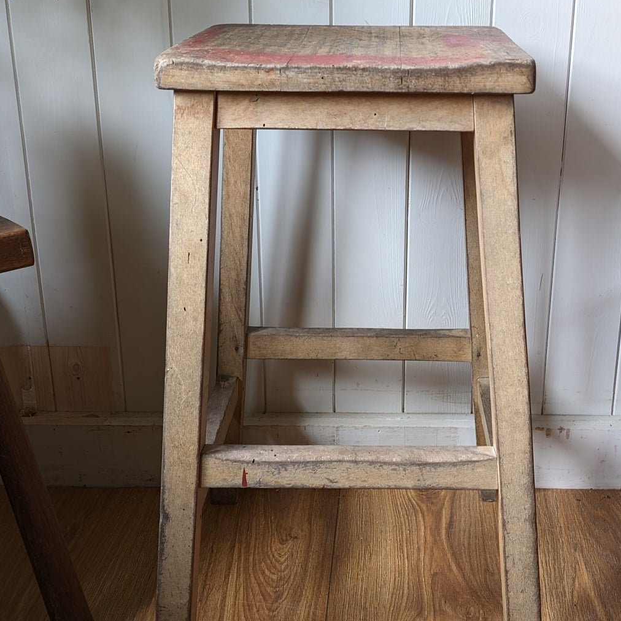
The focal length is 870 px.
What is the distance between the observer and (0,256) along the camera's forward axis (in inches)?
35.8

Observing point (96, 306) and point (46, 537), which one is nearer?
point (46, 537)

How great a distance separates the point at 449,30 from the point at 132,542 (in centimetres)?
85

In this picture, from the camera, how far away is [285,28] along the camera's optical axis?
1.12 metres

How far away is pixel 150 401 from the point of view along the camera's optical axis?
4.76 ft

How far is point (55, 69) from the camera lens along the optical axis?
128 centimetres

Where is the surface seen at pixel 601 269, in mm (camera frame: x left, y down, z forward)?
(-450, -63, 1330)

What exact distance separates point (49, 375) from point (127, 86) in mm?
484

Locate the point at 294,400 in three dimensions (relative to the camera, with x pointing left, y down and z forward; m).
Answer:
(0.03, 0.15, 1.44)

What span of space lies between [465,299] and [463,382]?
14 centimetres

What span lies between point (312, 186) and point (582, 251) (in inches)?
16.7

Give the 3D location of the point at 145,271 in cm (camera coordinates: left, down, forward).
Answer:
(26, -6, 138)

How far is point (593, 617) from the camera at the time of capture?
1.11m

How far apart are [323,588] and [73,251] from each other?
64 cm

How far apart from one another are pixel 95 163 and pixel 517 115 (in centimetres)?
62

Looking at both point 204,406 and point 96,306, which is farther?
point 96,306

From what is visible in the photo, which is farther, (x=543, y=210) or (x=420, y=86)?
(x=543, y=210)

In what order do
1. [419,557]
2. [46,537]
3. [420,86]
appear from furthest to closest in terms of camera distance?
[419,557]
[46,537]
[420,86]

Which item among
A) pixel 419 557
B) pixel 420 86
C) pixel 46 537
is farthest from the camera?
pixel 419 557

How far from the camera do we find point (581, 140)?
1.27 m

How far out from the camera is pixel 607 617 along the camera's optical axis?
3.63 ft

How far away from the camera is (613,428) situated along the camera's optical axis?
4.54 ft

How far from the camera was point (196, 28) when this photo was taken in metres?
1.25
